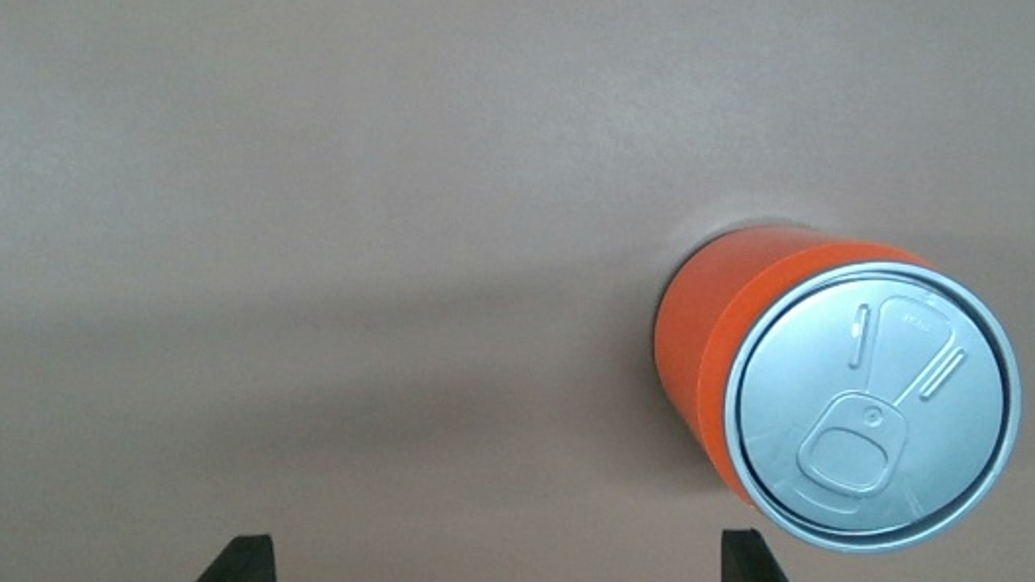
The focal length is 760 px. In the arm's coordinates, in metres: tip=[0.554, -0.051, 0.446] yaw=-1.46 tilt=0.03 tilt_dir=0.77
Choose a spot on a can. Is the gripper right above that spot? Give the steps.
Can: at (843, 381)
Spot straight below the gripper: (541, 290)
Gap right in the picture ≈ 0.169 m
Gap up in the picture ≈ -0.029 m
Picture right, in the arm's axes = (cos(yaw), sin(yaw)) = (cos(-1.46), sin(-1.46)) = (0.111, -0.994)
Picture up, in the arm's axes = (-sin(yaw), cos(yaw)) = (0.994, 0.111)
Move = gap right × picture right + gap up × picture up = 0.169 × (0.111, -0.994) + (-0.029) × (0.994, 0.111) = (-0.010, -0.171) m
Target = tip + move = (0.554, -0.051) + (-0.010, -0.171) = (0.544, -0.222) m
Distance to move = √((-0.010)² + (-0.171)²) = 0.171 m
Lined up (within 0.02 m)? 0.171 ≥ 0.02, so no
